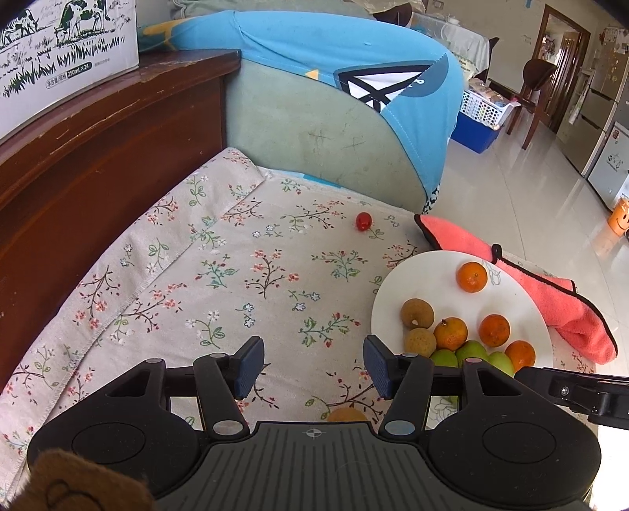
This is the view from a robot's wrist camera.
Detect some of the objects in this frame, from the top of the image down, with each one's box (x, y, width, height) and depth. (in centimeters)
blue cloth: [138, 11, 325, 185], 26.9 cm
white plastic basket: [460, 90, 54, 39], 125.9 cm
blue plastic bin: [451, 112, 51, 42], 138.1 cm
red cherry tomato: [356, 212, 16, 20], 34.5 cm
white plate: [371, 251, 182, 117], 28.6 cm
orange fruit: [456, 261, 32, 32], 26.7 cm
brown round fruit: [400, 298, 34, 31], 23.7 cm
orange fruit: [478, 314, 32, 34], 23.0 cm
orange fruit: [434, 317, 34, 34], 22.1 cm
brown round fruit: [404, 328, 33, 29], 21.8 cm
orange fruit: [505, 340, 31, 32], 21.2 cm
green fruit: [455, 340, 33, 27], 21.3 cm
green fruit: [430, 349, 28, 18], 21.0 cm
green fruit: [487, 352, 28, 25], 21.0 cm
orange fruit: [326, 407, 42, 15], 18.3 cm

